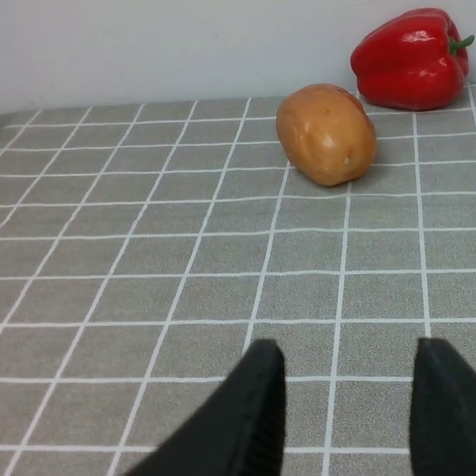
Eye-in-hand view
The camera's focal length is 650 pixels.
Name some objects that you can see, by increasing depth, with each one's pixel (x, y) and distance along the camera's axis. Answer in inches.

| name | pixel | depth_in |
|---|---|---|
| brown potato | [324, 131] | 16.4 |
| red bell pepper | [417, 59] | 19.4 |

